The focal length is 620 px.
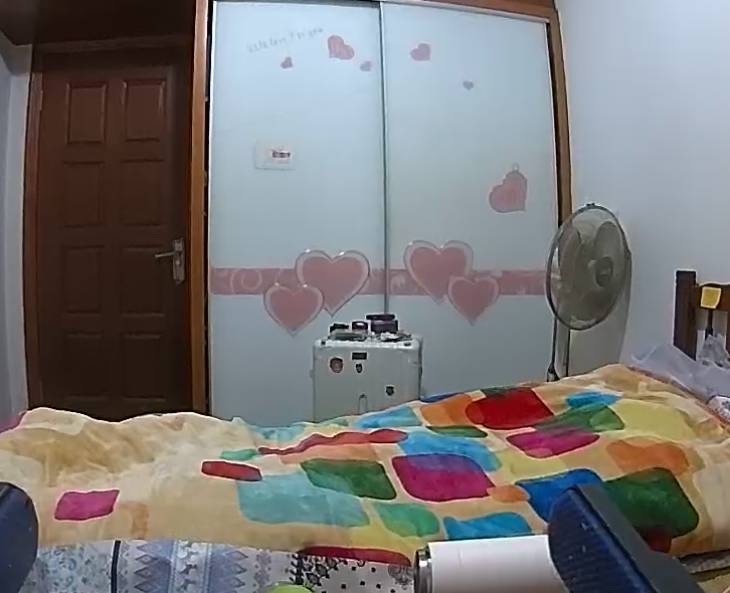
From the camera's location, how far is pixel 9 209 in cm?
264.0

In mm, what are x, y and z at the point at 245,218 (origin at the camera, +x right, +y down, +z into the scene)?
(-450, -299, 2315)

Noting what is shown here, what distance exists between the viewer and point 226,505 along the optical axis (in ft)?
2.544

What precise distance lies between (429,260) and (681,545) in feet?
5.535

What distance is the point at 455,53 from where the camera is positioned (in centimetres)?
243.6

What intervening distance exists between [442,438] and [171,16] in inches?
91.58

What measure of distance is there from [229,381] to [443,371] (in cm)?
84.4

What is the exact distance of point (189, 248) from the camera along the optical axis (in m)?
2.261

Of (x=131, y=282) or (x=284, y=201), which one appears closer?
(x=284, y=201)

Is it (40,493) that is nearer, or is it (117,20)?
(40,493)

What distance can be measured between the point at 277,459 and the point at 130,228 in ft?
6.913

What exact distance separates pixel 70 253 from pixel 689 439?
2683 millimetres

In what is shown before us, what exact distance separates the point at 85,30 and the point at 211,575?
2.764 metres

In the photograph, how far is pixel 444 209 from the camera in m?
2.445

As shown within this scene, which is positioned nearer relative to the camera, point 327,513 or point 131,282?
point 327,513

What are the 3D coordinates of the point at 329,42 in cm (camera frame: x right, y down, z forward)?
(-12.6, -102.2, 234.6)

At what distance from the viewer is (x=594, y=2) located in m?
2.185

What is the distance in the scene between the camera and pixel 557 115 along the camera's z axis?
2517mm

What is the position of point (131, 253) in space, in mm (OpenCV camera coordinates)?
(-1106, -208, 2792)

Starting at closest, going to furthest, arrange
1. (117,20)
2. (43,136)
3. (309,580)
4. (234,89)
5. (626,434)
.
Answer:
(309,580) → (626,434) → (234,89) → (117,20) → (43,136)

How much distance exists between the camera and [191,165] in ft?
7.324

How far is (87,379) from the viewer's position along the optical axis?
2776mm

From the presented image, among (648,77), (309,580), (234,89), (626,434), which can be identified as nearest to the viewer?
(309,580)
